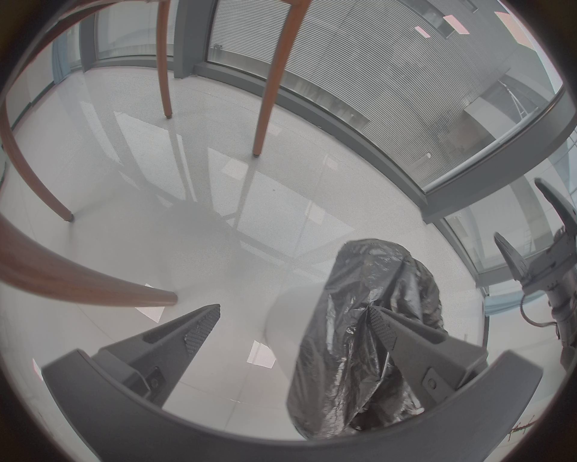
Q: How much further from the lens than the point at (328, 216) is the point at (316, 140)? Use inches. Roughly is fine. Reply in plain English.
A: The depth of the point at (316, 140) exceeds that of the point at (328, 216) by 5 inches.
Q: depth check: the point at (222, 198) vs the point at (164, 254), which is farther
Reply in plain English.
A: Of the point at (222, 198) and the point at (164, 254), the more distant from the viewpoint is the point at (222, 198).
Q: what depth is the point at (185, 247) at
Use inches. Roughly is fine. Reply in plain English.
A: The point at (185, 247) sits 11 inches from the camera.
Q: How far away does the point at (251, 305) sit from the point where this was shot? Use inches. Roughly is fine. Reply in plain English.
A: In this image, the depth of the point at (251, 305) is roughly 12 inches.
